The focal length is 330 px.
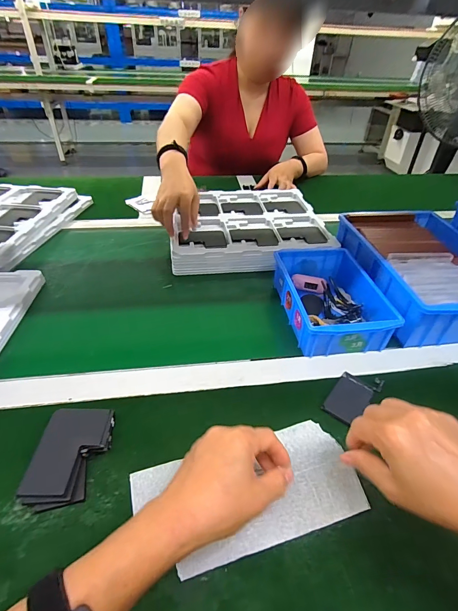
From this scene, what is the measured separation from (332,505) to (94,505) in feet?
0.740

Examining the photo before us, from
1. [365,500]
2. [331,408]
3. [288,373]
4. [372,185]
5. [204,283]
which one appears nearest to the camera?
[365,500]

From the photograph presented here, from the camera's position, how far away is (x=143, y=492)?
320mm

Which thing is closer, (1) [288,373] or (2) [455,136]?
(1) [288,373]

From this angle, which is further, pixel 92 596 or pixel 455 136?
pixel 455 136

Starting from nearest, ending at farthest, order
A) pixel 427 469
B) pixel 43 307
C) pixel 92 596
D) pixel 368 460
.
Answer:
pixel 92 596 → pixel 427 469 → pixel 368 460 → pixel 43 307

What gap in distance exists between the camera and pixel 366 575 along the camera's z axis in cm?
27.6

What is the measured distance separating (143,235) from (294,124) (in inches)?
25.88

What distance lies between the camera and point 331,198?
1057 mm

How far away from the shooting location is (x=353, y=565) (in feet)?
0.922

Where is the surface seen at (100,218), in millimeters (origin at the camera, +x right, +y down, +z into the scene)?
(-294, -200, 753)

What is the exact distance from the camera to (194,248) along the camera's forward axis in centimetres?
60.9

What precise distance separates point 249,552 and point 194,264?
1.402 feet

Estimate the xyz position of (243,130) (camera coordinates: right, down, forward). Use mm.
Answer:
(41, -510, 958)

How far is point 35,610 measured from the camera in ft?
0.634

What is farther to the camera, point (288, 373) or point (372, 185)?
point (372, 185)

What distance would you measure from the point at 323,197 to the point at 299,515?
949 millimetres

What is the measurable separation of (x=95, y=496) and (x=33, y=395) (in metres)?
0.151

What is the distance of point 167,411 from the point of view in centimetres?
38.5

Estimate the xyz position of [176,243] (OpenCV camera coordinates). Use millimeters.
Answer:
(-99, -115, 614)

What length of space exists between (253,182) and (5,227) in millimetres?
633

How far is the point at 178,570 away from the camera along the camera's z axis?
0.894 feet

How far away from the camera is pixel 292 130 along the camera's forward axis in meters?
1.037
